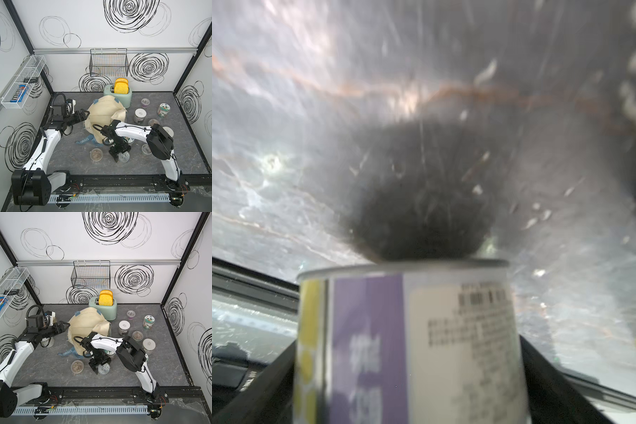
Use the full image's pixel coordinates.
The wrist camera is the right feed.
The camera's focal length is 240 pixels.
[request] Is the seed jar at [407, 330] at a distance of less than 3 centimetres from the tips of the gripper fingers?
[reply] no
